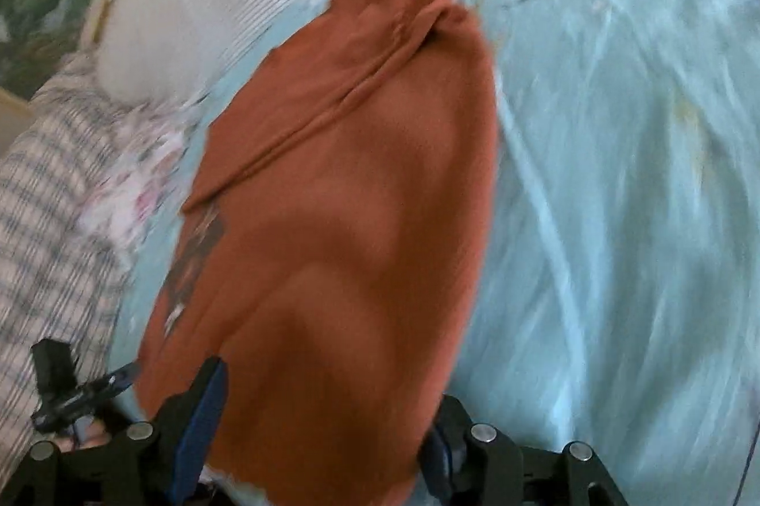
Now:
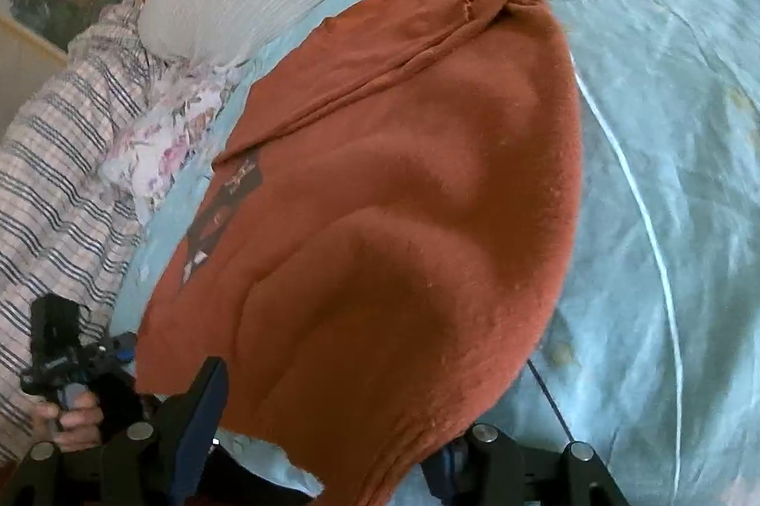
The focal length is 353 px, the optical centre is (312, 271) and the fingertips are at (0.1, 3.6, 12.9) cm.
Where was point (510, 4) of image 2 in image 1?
[438, 25]
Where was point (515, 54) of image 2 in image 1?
[442, 83]
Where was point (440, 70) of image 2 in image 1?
[375, 104]
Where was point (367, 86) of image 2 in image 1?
[310, 125]
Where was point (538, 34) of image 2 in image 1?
[465, 58]
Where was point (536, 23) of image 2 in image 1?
[463, 45]
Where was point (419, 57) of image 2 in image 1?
[356, 91]
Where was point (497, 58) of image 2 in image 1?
[425, 89]
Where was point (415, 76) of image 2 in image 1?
[353, 112]
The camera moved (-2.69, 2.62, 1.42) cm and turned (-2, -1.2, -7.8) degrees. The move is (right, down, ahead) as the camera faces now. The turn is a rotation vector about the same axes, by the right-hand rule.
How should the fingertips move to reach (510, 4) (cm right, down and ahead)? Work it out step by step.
Match in image 1: (438, 25)
Lens distortion: too large to triangulate
Depth by eye ≈ 16.5 cm
Right of the camera ≈ 14.0 cm
Down from the camera ≈ -18.9 cm
Offset = (right, down, depth) − fingertips = (14.0, -18.9, 16.5) − (0.1, 3.6, 12.9) = (13.9, -22.5, 3.6) cm
Between the fingers? no
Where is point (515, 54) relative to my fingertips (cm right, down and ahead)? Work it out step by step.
Match in image 1: (442, 83)
Lens distortion: too large to triangulate
Depth by eye ≈ 14.5 cm
Right of the camera ≈ 11.4 cm
Down from the camera ≈ -12.2 cm
Offset = (right, down, depth) − fingertips = (11.4, -12.2, 14.5) − (0.1, 3.6, 12.9) = (11.3, -15.8, 1.6) cm
Between the fingers? no
